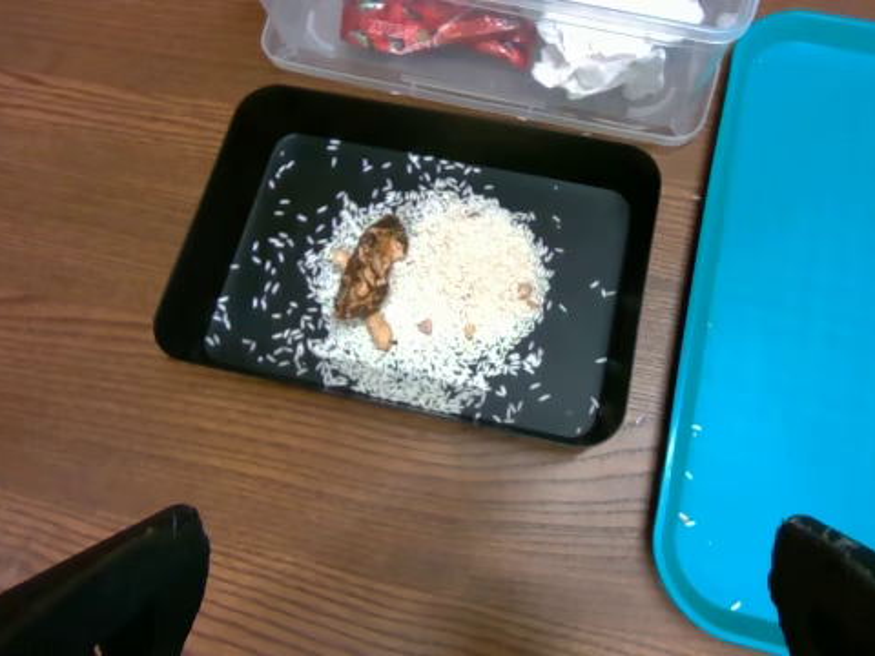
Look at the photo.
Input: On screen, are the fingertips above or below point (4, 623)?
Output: The fingertips appear above point (4, 623) in the photo.
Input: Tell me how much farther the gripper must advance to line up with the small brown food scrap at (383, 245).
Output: Close to 281 millimetres.
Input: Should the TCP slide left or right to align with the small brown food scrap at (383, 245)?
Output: Left.
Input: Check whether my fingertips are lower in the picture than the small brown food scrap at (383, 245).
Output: Yes.
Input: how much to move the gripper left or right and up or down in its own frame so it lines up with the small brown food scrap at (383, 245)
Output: The gripper should go 67 millimetres to the left and 42 millimetres down.
